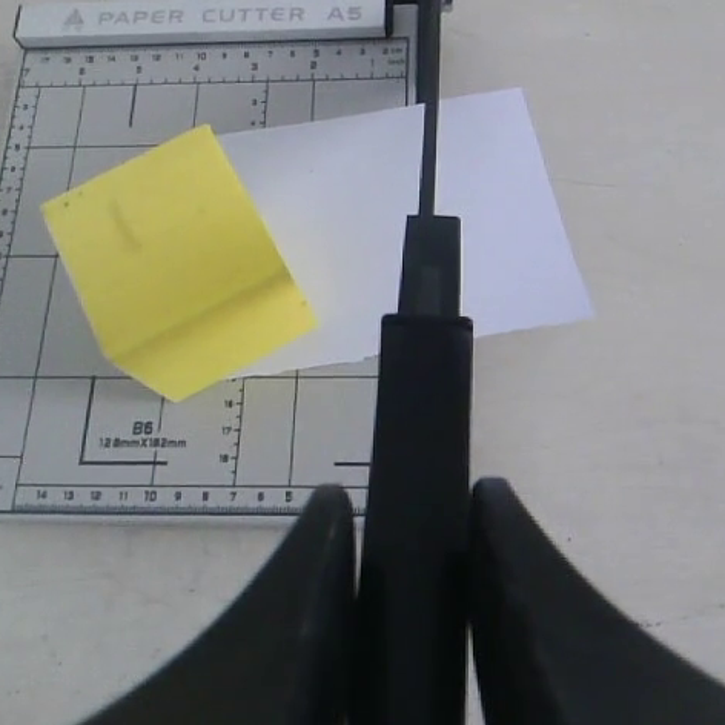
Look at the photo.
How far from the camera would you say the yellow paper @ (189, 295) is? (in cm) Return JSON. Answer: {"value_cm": 23.2}
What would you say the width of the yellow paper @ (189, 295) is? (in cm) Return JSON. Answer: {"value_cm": 6.1}
